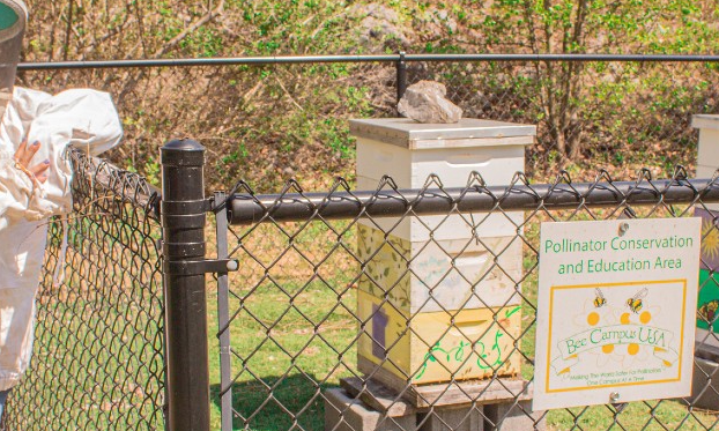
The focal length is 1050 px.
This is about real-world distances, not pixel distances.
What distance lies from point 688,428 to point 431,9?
240 inches

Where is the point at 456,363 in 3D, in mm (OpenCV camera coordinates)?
(389, 595, 4187)

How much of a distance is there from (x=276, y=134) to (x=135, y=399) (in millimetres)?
3646

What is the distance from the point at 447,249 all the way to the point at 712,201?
180cm

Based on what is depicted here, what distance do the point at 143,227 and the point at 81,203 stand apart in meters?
0.69

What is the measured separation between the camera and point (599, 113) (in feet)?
27.7

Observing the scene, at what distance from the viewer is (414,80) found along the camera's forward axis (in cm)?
914

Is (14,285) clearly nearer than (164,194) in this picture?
No

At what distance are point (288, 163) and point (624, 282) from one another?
5948 millimetres

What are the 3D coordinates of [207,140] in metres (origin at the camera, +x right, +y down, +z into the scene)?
(-1.12, -0.55, 7.77)

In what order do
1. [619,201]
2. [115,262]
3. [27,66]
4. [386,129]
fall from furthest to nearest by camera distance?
[27,66], [386,129], [115,262], [619,201]

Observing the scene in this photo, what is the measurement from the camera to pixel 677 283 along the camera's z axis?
2.26 m

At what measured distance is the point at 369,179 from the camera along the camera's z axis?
459 centimetres

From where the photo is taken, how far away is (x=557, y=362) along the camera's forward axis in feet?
7.23

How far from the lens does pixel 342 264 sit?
7236 millimetres

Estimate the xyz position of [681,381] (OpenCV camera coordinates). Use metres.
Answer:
(0.72, 0.37, 2.30)

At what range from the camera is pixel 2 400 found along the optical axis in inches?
97.7

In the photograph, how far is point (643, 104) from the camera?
852 cm

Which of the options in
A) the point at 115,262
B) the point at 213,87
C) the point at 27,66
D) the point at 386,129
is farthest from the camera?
the point at 213,87

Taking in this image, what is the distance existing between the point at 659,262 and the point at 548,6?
22.1 feet

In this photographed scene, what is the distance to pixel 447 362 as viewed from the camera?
4168mm

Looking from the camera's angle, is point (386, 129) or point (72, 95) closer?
point (72, 95)

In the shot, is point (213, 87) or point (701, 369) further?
point (213, 87)
